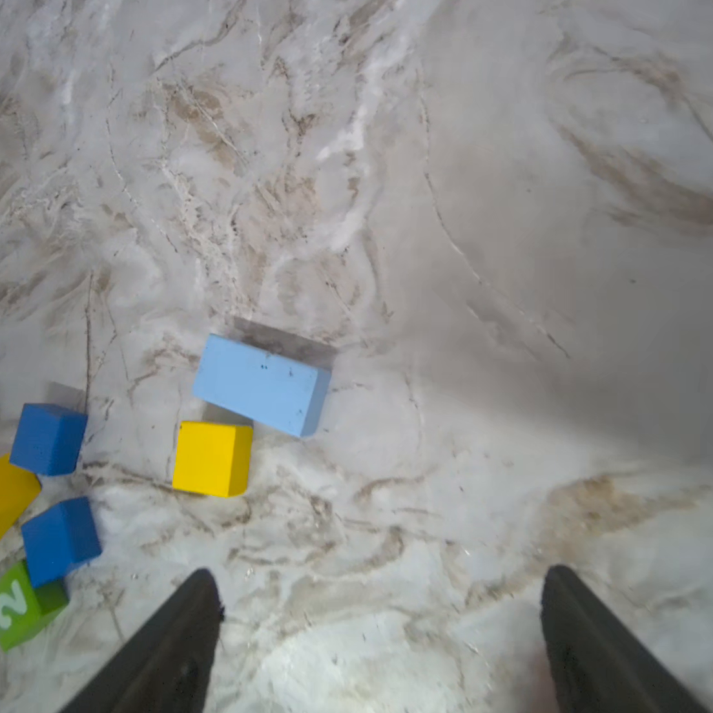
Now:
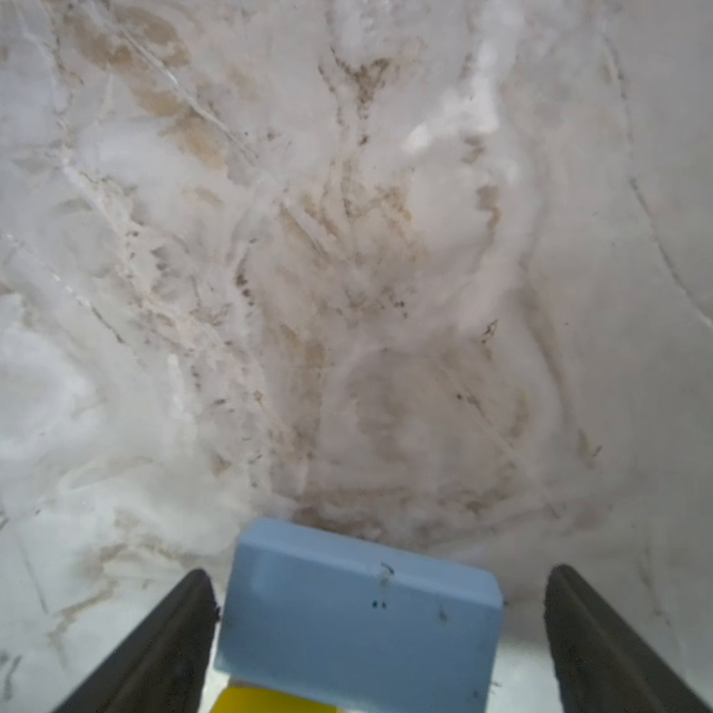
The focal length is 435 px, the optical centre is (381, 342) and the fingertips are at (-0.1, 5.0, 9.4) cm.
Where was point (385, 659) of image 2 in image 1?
[264, 393]
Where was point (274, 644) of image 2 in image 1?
[218, 384]
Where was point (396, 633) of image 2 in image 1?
[270, 380]
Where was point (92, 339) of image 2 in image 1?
[164, 250]
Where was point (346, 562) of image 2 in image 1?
[254, 349]
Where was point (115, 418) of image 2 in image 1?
[169, 288]
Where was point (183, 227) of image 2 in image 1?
[211, 197]
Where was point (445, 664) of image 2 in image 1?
[290, 396]
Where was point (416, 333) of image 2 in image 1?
[311, 251]
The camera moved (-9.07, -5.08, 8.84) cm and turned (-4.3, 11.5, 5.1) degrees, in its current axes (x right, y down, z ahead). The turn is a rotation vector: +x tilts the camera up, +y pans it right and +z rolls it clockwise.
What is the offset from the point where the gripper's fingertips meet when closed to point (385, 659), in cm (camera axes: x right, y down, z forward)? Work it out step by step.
In image 1: (264, 393)
Lens distortion: small
With the camera's turn undone = (264, 393) rotated by (4.3, -11.5, -5.1) degrees = (169, 378)
Shift in y = 378 - 659 = -281 px
Pixels from centre = 378 - 342 = 36 px
Depth = (focal length * move down - pixels from centre * move ahead) / shift = (435 * (-5.08) - 36 * 8.84) / (-281) = (-2209.8 - 318.24) / (-281) = -2528.04 / (-281) = 9.0 cm
Right of the camera ~ 0.1 cm
Down from the camera ~ 6.1 cm
Offset = (right, down, depth) - fingertips = (0.1, 6.1, 9.0) - (-0.1, 5.0, 9.4) = (0.2, 1.1, -0.4) cm
Between the fingers? yes
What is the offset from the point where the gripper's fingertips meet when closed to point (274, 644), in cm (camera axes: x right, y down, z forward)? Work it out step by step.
In image 1: (218, 384)
Lens distortion: small
With the camera's turn undone = (218, 384) rotated by (4.3, -11.5, -5.1) degrees = (114, 374)
Shift in y = 374 - 644 = -270 px
Pixels from centre = 374 - 342 = 32 px
Depth = (focal length * move down - pixels from centre * move ahead) / shift = (435 * (-5.08) - 32 * 8.84) / (-270) = (-2209.8 - 282.88) / (-270) = -2492.68 / (-270) = 9.2 cm
Right of the camera ~ -2.3 cm
Down from the camera ~ 6.0 cm
Offset = (right, down, depth) - fingertips = (-2.3, 6.0, 9.2) - (-0.1, 5.0, 9.4) = (-2.2, 1.0, -0.2) cm
Between the fingers? maybe
